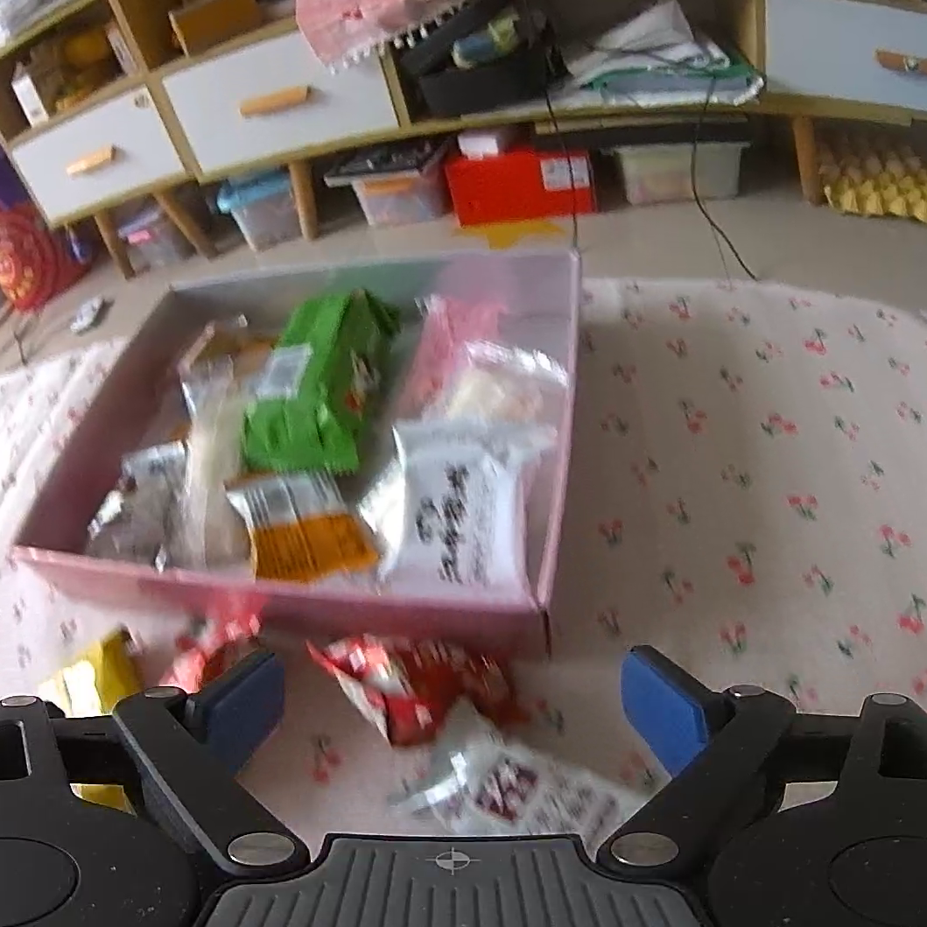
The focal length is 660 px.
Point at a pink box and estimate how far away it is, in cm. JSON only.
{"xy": [538, 285], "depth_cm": 32.4}
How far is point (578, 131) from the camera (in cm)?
84.0
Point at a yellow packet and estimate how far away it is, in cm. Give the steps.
Location: (305, 534)
Opposite edges: (251, 542), (348, 511)
Apparent span = sqrt((348 - 251)**2 + (542 - 511)**2) = 102 px
Physical span ~ 4.1 cm
Depth = focal length * physical span / apparent span = 660 * 4.1 / 102 = 26.5 cm
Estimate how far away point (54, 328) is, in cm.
117.1
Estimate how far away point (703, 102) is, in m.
0.725
